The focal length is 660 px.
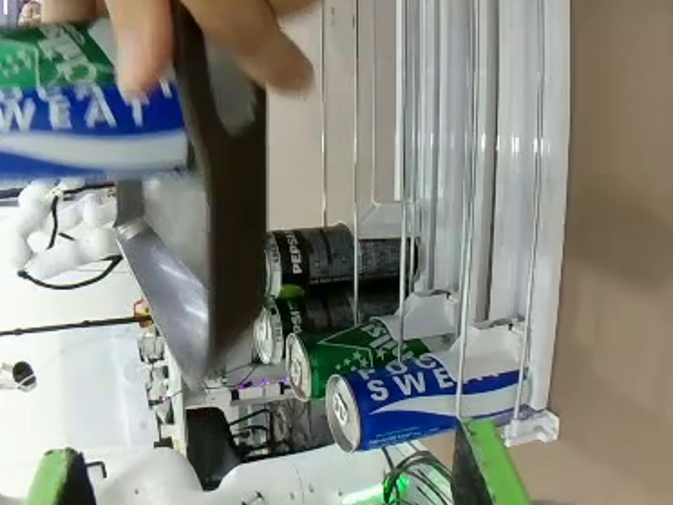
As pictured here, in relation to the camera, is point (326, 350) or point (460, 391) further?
point (326, 350)

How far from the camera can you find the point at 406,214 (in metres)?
0.56

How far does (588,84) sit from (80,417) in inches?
117.16

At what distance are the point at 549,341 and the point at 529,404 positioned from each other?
47 millimetres

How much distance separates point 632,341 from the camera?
359 mm

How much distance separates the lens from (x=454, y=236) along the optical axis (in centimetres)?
51.0

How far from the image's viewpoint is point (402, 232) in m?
0.55

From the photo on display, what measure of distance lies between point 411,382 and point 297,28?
54.8 centimetres

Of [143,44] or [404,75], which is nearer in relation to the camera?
[143,44]

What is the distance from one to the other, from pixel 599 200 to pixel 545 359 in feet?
0.38

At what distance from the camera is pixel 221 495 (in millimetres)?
892

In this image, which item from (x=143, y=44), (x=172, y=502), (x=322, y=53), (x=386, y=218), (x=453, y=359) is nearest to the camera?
(x=143, y=44)

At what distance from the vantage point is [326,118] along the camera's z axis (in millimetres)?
753

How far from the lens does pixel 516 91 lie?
42.8cm

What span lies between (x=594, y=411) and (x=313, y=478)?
640 millimetres

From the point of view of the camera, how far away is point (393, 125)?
0.61m

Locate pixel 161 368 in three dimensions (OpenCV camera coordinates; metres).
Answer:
(-0.772, 0.512, 2.825)

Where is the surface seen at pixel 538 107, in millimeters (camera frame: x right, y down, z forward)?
(131, -94, 410)

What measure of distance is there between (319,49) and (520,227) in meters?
0.41

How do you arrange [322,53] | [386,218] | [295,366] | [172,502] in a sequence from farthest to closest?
1. [172,502]
2. [322,53]
3. [386,218]
4. [295,366]

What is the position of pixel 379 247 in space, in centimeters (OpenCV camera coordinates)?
(3.6, -0.5, 55.3)

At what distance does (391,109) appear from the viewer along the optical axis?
0.61 metres
